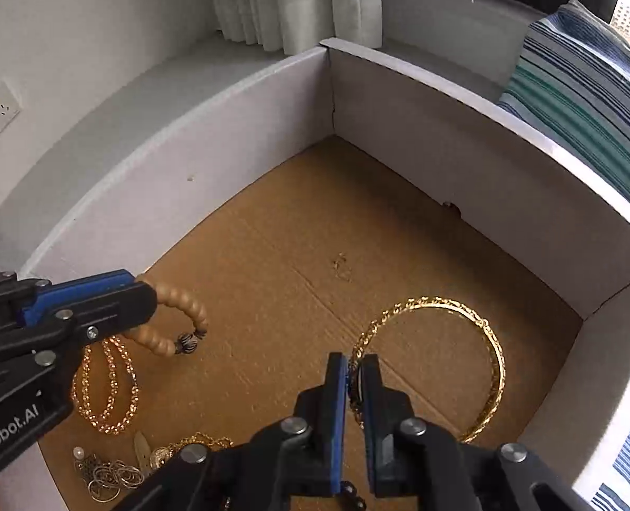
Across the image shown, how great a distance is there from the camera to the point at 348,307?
8.52 inches

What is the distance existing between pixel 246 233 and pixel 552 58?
0.37 meters

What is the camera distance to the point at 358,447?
170 millimetres

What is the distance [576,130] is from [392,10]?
0.30 metres

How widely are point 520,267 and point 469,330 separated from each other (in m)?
0.07

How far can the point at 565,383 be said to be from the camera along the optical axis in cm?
14.7

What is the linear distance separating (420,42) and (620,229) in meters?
0.38

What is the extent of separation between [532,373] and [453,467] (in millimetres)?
167

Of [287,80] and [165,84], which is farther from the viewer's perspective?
[165,84]

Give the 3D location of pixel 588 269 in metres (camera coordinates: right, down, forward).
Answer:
(0.179, 0.006, 0.158)

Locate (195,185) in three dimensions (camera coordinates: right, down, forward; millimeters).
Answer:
(-96, -56, 241)

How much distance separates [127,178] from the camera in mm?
191

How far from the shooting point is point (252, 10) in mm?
400

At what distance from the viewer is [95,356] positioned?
0.22m

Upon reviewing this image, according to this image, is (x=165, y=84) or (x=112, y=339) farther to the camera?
(x=165, y=84)

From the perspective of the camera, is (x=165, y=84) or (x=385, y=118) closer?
(x=385, y=118)

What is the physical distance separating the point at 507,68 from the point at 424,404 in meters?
0.38

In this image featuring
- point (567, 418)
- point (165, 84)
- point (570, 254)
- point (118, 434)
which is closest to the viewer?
point (567, 418)

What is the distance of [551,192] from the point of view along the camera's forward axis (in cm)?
15.4

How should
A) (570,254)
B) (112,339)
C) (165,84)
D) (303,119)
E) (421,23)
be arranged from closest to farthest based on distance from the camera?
(570,254) → (112,339) → (303,119) → (421,23) → (165,84)

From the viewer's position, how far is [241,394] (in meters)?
0.20

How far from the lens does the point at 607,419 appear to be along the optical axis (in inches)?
3.09

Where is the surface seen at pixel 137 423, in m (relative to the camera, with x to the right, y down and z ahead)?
(-0.138, 0.121, 0.192)
